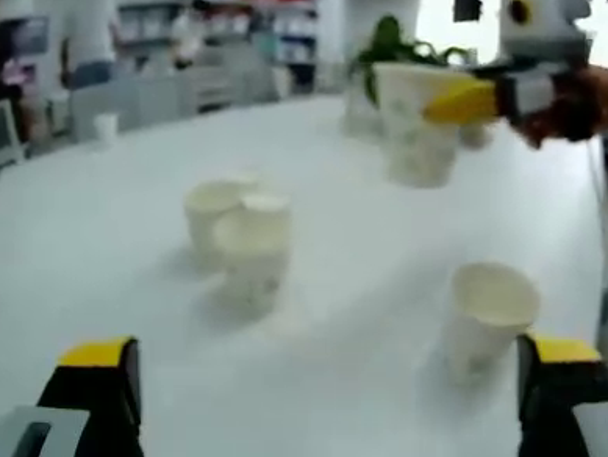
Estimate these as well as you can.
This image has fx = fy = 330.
Prompt: Tell me if the small cup at (249,235) is wider than 9 centimetres.
1: No
2: Yes
Response: 1

Prompt: In terms of depth, which comes first from the camera: the plant or the small cup at (249,235)?
1: the small cup
2: the plant
Response: 1

Prompt: Actual length of the small cup at (249,235), please.
1: 7.6 centimetres
2: 12.2 centimetres
3: 3.0 centimetres
4: 4.8 centimetres
Response: 2

